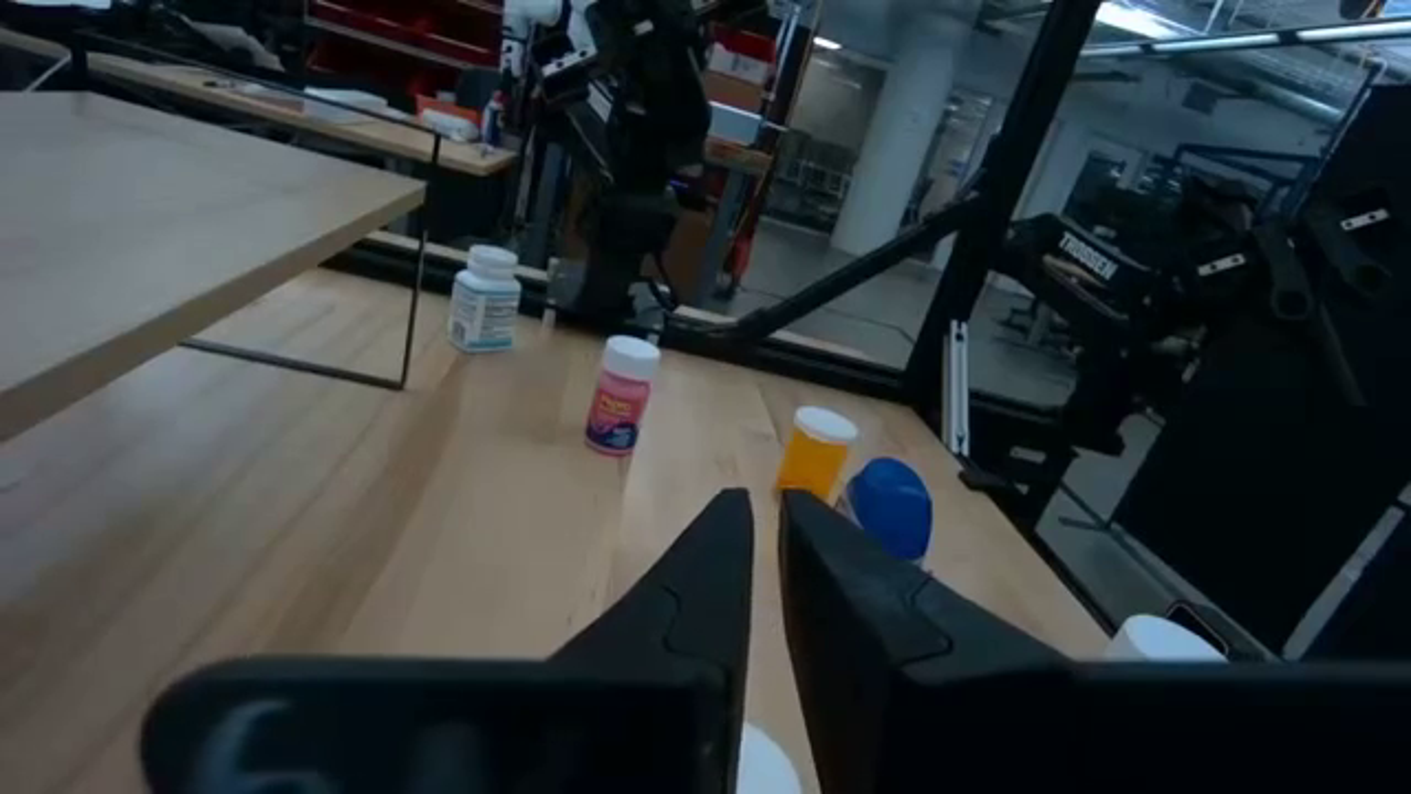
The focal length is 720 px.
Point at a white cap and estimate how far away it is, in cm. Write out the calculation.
Pixel: (821, 422)
Edges: (796, 411), (854, 439)
Apparent size = sqrt((854 - 796)**2 + (439 - 411)**2) = 64 px
True size ~ 4.5 cm
Depth = focal length * true size / apparent size = 720 * 4.5 / 64 = 50.6 cm
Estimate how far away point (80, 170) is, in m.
0.279
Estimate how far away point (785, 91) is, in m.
3.008
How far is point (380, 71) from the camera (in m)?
2.690
